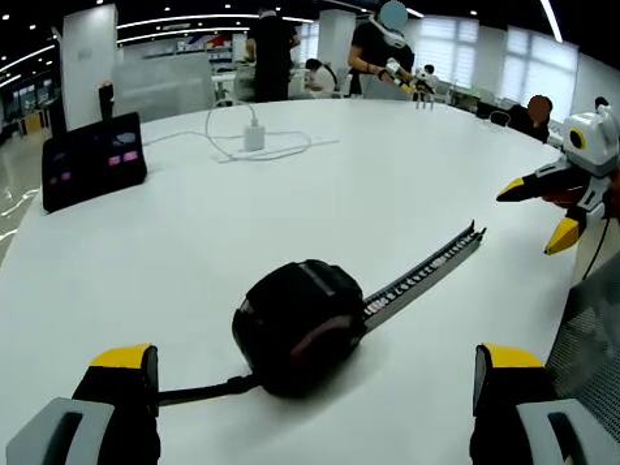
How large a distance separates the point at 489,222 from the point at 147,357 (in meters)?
0.462

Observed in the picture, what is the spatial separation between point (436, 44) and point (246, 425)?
21.986 feet

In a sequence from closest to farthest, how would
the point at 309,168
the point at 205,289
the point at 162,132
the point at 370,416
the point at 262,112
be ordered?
the point at 370,416, the point at 205,289, the point at 309,168, the point at 162,132, the point at 262,112

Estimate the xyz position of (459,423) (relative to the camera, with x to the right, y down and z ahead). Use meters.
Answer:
(0.107, 0.144, 0.146)

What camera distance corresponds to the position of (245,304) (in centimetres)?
15.5

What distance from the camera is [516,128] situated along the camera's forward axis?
1620 millimetres

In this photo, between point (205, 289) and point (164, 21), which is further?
point (164, 21)

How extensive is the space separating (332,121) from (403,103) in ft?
2.885

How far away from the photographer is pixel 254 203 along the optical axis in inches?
15.44

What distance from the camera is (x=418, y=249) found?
320mm

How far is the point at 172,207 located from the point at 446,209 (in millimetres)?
425

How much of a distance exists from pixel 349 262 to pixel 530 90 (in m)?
5.670

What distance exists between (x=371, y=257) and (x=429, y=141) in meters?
0.622

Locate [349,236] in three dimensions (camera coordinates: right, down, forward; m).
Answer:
(0.049, 0.005, 0.337)

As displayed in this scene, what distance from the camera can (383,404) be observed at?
0.167 metres

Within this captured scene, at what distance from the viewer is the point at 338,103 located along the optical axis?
121.6cm

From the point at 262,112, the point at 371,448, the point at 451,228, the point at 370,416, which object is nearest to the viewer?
the point at 371,448

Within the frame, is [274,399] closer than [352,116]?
Yes

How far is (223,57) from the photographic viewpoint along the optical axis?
200.07 inches

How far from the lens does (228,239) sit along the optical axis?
12.68 inches

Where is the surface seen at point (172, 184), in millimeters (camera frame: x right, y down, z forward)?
(-241, -82, 437)

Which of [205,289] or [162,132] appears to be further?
[162,132]

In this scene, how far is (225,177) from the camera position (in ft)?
1.517
